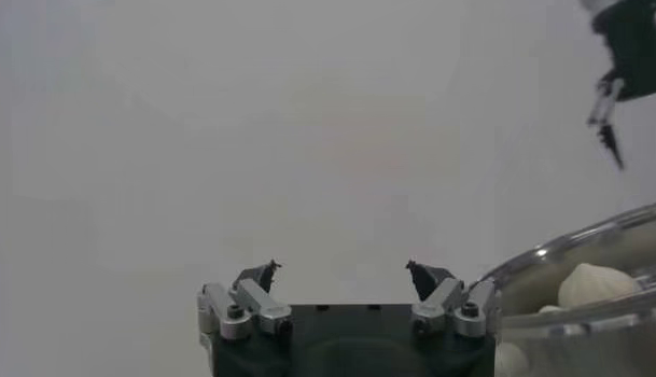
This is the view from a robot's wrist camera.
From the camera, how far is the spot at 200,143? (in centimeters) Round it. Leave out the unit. 63
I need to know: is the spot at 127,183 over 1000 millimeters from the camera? No.
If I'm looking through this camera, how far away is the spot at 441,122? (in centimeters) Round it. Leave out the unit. 69
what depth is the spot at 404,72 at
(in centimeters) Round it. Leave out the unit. 70
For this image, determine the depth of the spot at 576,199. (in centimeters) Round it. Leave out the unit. 67
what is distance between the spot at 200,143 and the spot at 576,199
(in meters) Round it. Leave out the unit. 0.71
